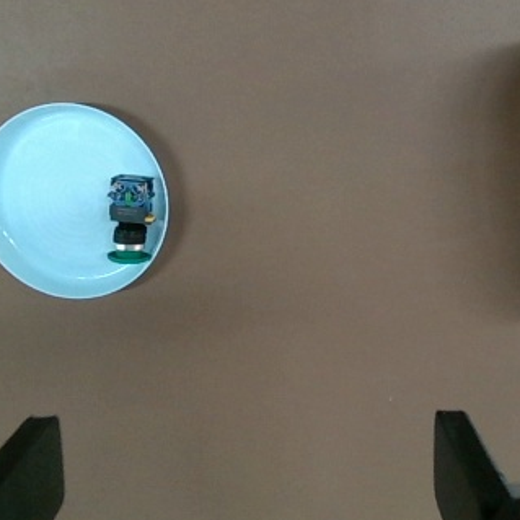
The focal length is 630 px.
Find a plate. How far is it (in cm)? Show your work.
Location: (46, 167)
Edge pixels: (70, 103), (70, 297)
Span in pixels = 297 - 103 = 194 px
Real span: about 18.4 cm
Distance = focal length * real span / span in pixels = 630 * 18.4 / 194 = 59.8 cm
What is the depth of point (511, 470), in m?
0.62
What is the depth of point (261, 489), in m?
0.64
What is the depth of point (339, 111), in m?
0.57
